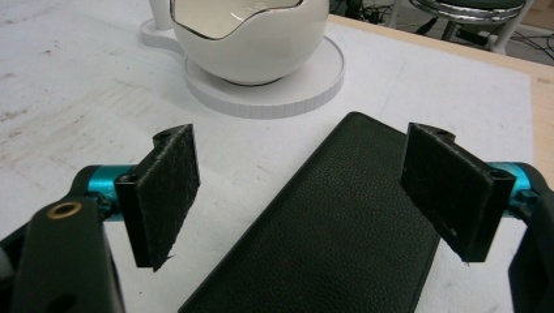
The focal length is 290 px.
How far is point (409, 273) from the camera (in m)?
0.147
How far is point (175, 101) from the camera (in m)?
0.270
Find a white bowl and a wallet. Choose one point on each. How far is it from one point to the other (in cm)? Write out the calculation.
White bowl: at (251, 39), depth ≈ 20.1 cm
Wallet: at (331, 253), depth ≈ 15.3 cm
Offset across the image ≈ 14.4 cm
Depth offset = 20.1 − 15.3 = 4.8 cm
Distance = √(offset across the image² + depth offset²) = √(14.4² + 4.8²) = 15.2 cm
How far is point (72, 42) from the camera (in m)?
0.345
